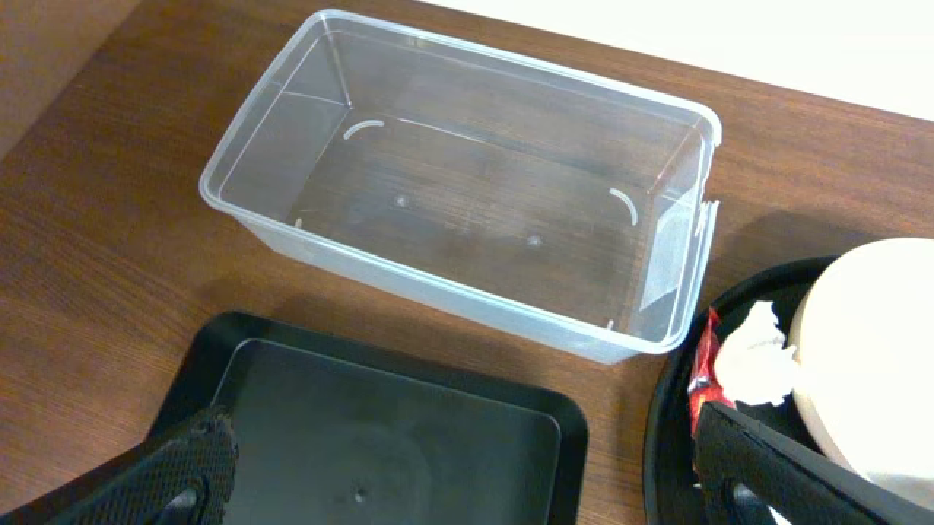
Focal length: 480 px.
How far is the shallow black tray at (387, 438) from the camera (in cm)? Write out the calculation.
Physical size ≈ 27.5 cm
Edge pixels: (166, 400), (577, 505)
Size in pixels = √((577 - 166)² + (505 - 400)²) = 424 px
Distance = focal length × physical size / size in pixels = 480 × 27.5 / 424 = 31.1 cm
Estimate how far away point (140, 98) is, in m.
0.46
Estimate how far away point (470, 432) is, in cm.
33.2
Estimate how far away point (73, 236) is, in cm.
39.4
